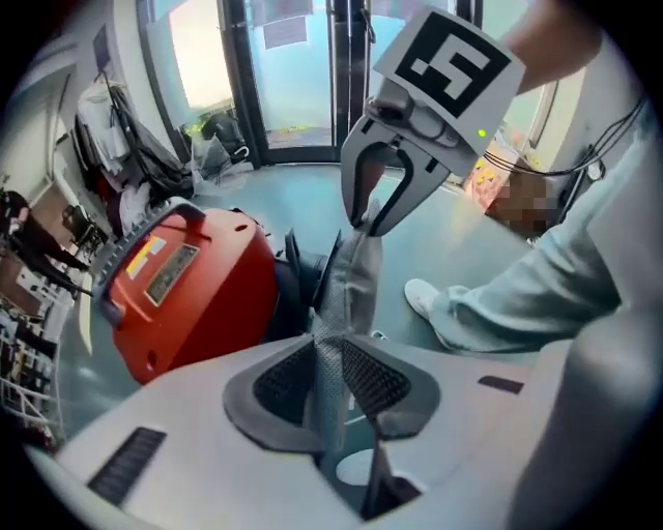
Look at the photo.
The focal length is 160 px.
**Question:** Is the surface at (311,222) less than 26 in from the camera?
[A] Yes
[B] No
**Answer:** B

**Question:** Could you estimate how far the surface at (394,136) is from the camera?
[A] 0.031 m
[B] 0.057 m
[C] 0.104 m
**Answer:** C

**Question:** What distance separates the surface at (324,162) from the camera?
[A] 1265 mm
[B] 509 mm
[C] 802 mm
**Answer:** A

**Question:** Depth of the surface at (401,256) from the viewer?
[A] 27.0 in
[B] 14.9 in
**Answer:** A

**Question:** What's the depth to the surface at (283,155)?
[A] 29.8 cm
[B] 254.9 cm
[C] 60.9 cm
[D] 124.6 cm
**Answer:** D

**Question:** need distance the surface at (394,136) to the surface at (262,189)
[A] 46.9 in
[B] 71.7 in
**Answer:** A

